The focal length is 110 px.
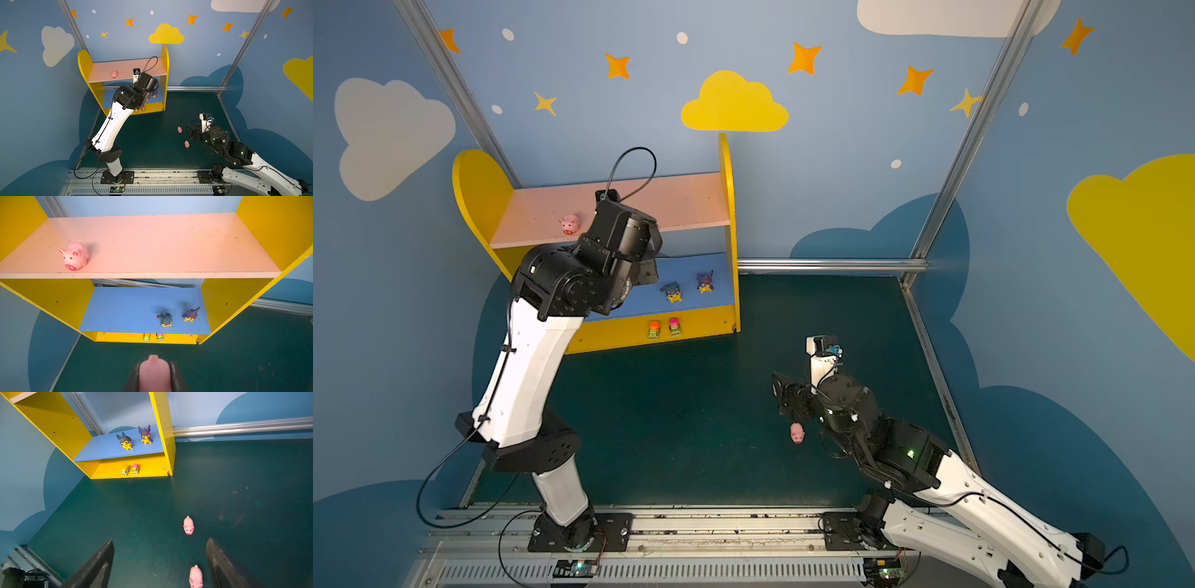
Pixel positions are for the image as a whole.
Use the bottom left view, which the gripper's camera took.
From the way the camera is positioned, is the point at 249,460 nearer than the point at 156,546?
No

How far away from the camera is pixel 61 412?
0.52m

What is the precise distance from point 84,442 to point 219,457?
721 millimetres

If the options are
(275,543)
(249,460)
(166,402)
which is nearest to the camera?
(275,543)

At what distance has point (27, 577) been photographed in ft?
1.23

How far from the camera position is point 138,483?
55.3 centimetres

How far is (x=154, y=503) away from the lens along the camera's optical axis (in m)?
0.46

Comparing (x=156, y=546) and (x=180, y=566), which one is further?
(x=156, y=546)

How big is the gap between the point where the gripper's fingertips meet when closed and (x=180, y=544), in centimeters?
29.3

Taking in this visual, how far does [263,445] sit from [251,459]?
0.334ft

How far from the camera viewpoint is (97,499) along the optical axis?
1.855ft

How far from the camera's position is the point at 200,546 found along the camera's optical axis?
331 millimetres

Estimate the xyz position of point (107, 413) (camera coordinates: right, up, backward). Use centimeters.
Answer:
(-31.3, 41.3, -69.3)

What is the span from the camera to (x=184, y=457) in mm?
573

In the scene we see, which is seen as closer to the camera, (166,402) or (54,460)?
(166,402)

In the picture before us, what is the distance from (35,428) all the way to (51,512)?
1.288ft

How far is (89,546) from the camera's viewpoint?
1.399 ft

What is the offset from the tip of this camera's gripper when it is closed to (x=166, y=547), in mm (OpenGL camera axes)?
(31, -139, -259)

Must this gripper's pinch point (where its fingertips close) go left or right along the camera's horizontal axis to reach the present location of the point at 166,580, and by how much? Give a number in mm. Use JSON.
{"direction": "right", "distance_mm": 27}

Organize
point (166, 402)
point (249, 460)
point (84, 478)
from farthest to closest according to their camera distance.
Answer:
1. point (84, 478)
2. point (249, 460)
3. point (166, 402)

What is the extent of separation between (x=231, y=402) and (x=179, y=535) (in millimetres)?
546

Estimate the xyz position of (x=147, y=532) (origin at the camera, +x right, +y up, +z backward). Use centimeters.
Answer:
(-3.4, -16.3, -39.8)

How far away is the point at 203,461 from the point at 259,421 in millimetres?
275

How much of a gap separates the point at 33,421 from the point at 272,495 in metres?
0.91

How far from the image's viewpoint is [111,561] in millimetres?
93

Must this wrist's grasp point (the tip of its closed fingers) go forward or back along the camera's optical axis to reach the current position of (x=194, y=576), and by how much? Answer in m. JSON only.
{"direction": "forward", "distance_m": 0.183}

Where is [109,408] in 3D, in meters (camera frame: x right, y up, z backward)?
(-0.286, 0.424, -0.665)
